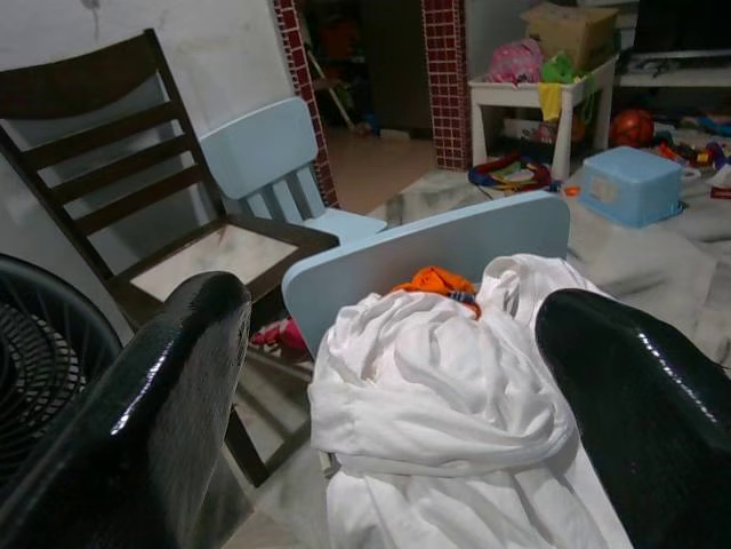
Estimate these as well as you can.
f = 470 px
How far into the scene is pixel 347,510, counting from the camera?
Close to 33.0 centimeters.
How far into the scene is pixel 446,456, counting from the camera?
Close to 30.9 centimeters.
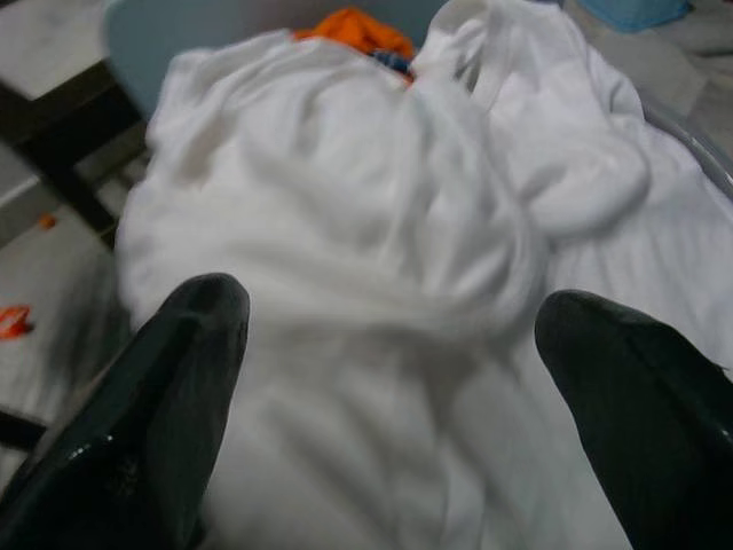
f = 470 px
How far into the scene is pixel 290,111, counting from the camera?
Close to 19.3 centimeters.
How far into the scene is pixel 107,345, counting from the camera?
Close to 86.7 centimeters.
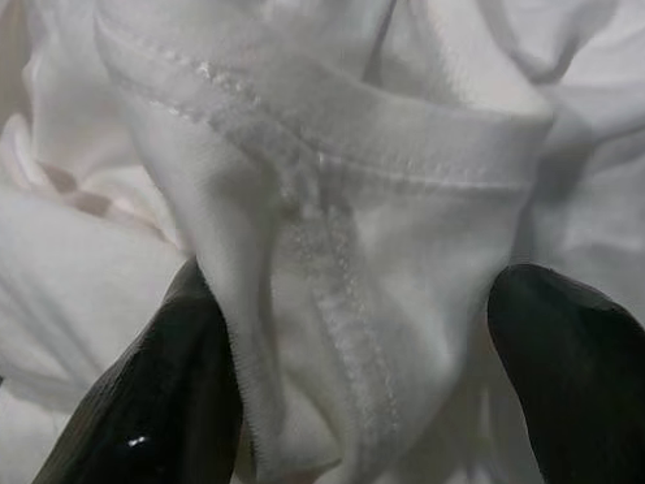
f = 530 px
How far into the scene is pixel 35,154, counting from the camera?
Close to 12.5 centimeters.
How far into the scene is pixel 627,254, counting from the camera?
Close to 12.9 centimeters.
